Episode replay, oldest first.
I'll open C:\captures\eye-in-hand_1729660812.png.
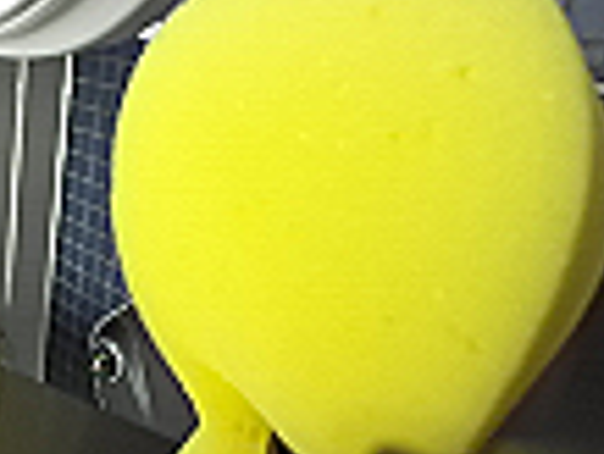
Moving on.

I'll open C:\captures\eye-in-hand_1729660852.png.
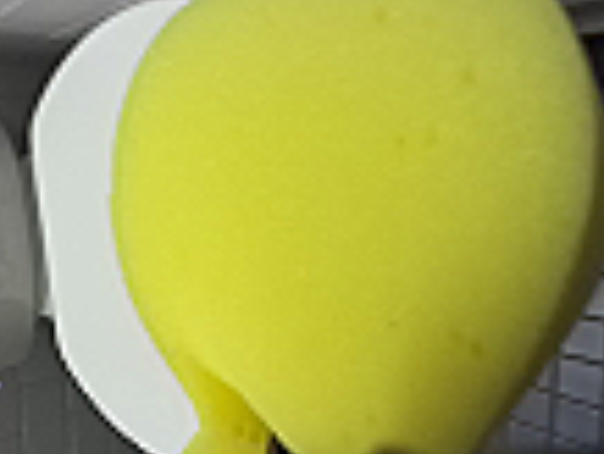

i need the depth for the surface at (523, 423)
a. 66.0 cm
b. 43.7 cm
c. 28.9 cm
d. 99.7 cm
a.
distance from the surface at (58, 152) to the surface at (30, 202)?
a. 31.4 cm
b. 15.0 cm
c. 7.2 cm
b.
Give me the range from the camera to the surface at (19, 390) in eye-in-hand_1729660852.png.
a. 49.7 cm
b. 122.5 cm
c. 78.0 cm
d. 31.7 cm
c.
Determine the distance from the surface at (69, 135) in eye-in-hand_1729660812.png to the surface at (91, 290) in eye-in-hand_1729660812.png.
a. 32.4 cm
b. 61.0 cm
a.
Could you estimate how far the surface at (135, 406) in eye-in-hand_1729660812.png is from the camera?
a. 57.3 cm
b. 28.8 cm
a.
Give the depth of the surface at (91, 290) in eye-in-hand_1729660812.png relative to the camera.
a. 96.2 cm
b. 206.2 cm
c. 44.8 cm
a.
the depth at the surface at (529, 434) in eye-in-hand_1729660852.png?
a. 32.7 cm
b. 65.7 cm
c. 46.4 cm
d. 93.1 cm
b.
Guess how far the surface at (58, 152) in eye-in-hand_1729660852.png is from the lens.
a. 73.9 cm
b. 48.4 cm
b.
